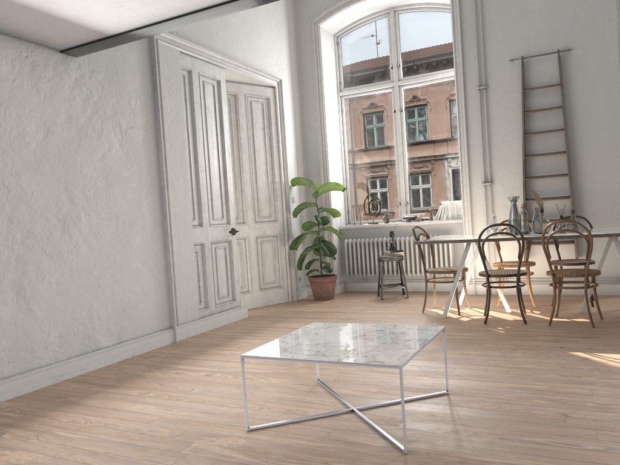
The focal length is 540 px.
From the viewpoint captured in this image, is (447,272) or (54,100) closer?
(54,100)

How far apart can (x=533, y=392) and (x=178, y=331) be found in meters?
3.23

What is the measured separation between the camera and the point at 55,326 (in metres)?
3.94

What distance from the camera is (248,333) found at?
5192 mm

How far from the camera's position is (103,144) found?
4.42m

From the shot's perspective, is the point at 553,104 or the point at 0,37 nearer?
the point at 0,37

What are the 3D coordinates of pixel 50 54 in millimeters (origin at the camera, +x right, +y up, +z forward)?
(-1936, 1360, 4006)

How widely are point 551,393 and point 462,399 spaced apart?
0.50 m

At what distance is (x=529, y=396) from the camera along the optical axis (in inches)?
118

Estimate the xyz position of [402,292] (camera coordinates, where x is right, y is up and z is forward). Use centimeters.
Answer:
(123, -73, 709)

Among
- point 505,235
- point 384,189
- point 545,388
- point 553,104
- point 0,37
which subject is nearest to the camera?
point 545,388

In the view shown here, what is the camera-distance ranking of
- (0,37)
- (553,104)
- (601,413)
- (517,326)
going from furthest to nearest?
(553,104) → (517,326) → (0,37) → (601,413)

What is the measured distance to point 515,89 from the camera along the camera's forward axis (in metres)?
6.34

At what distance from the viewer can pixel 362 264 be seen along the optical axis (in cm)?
743

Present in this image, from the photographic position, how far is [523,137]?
624 centimetres

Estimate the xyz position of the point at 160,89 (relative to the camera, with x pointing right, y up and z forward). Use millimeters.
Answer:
(-1405, 1380, 5034)

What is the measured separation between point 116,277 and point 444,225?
430cm

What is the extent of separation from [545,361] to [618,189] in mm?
3239

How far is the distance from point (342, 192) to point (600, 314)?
3969 millimetres

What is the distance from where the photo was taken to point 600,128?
5968 millimetres

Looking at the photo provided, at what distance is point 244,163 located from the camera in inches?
262

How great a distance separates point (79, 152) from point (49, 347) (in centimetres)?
150

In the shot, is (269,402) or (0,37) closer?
(269,402)
